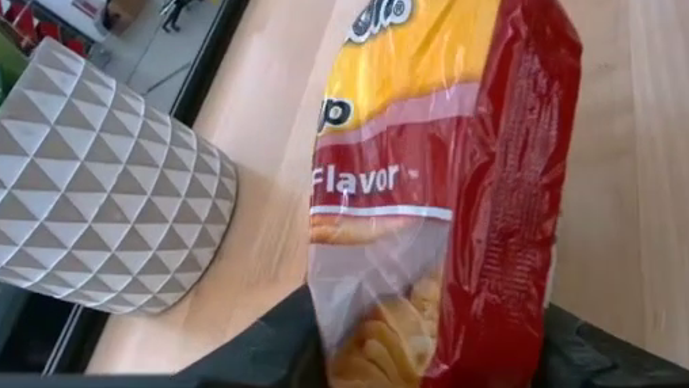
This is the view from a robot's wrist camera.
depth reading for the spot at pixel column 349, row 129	3.4 inches
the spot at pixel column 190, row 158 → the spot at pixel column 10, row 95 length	3.5 inches
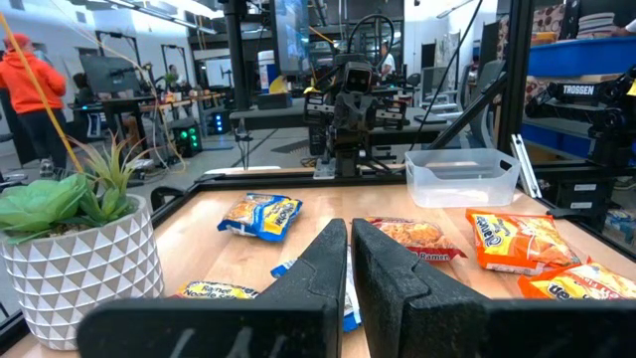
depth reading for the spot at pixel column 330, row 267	2.8 inches
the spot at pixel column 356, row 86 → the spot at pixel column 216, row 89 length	207.6 inches
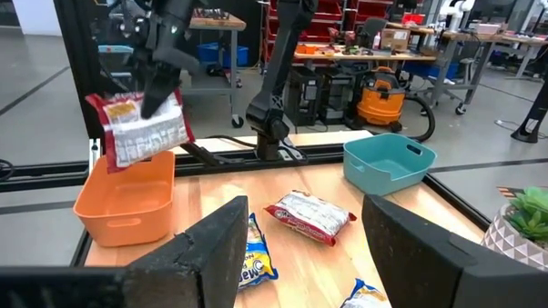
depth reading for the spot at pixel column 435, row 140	115.9 inches
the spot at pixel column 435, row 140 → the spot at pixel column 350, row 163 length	106.3 inches
